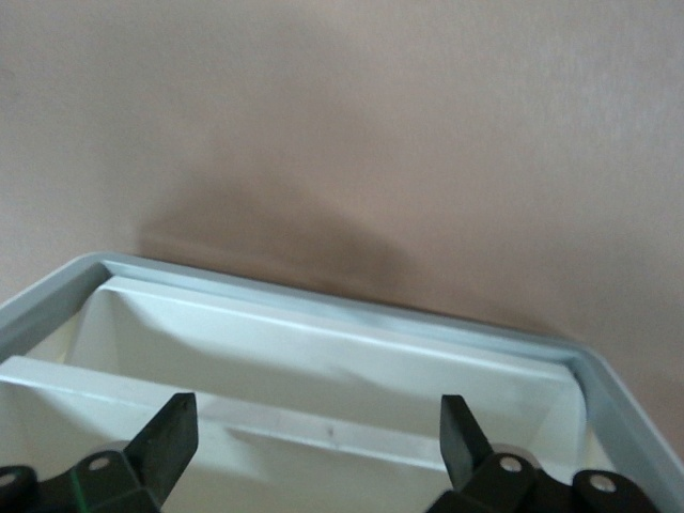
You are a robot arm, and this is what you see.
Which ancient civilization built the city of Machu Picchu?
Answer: The Inca built Machu Picchu.
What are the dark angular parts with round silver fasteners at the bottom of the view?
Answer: They are the fingers of the gripper.
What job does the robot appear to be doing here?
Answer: Reaching into or over a divided container
dist point 37,183 to the spot located at 321,422? I need it in metres.
Answer: I get 0.21m.
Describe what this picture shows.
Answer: Two black gripper fingers are held over a white, divided container with a grey rim, next to a plain pinkish-beige surface.
distance from camera to point 515,63? I need it in metres.
Answer: Estimated at 0.17m.
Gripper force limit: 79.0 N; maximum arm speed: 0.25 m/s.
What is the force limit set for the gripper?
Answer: The gripper force limit is 79.0 N.
